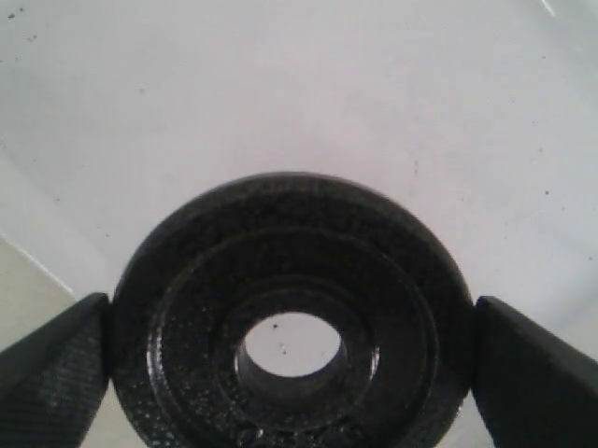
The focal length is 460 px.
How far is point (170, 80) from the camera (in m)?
0.151
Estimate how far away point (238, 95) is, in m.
0.153
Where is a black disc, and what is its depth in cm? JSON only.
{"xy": [264, 246], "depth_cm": 8.1}
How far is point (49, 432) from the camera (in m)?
0.074
